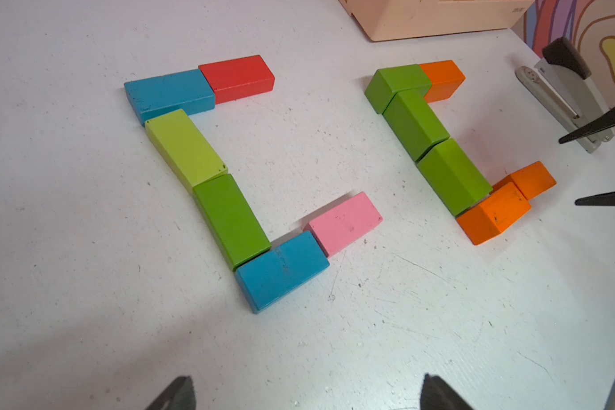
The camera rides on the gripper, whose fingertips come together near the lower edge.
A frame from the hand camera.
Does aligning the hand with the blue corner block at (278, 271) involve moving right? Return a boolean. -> false
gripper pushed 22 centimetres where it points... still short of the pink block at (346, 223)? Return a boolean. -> false
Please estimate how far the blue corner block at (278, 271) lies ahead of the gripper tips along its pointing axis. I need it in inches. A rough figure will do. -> 4 inches ahead.
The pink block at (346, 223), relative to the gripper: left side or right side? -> Right, as far as I can tell.
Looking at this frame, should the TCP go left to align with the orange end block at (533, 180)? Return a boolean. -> false
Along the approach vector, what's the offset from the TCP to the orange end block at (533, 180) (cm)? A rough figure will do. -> About 23 centimetres.
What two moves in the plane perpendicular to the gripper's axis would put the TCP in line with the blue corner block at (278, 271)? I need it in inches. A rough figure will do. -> The gripper should go 1 inch left and 1 inch down.
